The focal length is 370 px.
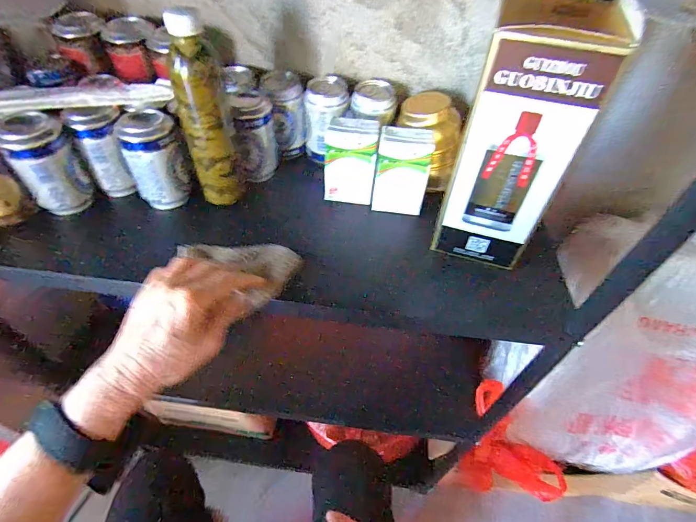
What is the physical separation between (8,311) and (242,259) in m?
0.46

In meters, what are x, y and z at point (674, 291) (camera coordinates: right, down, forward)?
(0.501, 0.047, 0.564)

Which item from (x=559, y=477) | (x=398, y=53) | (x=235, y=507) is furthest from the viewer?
(x=235, y=507)

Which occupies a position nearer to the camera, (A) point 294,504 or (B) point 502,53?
(B) point 502,53

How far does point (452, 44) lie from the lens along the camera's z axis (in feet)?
1.62

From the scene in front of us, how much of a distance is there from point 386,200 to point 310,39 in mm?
247

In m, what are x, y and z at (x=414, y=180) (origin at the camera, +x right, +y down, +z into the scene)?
(0.086, -0.105, 0.480)

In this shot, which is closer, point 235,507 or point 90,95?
point 90,95

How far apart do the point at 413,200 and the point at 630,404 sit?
1.767ft

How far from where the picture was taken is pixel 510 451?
0.73 m

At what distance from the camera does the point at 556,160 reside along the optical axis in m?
0.34

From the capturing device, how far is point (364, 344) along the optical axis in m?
0.86

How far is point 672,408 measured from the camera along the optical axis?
2.066 feet

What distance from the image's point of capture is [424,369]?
794 mm

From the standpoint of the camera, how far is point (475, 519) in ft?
3.04

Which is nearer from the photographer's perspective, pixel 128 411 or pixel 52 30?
pixel 128 411

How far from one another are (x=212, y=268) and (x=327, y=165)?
210mm

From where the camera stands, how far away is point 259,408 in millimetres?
868

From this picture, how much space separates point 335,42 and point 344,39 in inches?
0.51

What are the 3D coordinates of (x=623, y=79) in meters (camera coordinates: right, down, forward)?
(0.389, -0.257, 0.520)

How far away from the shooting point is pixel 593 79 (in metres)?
0.29

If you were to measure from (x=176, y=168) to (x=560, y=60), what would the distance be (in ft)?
1.40

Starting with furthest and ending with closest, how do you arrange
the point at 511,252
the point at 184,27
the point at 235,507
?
the point at 235,507
the point at 511,252
the point at 184,27
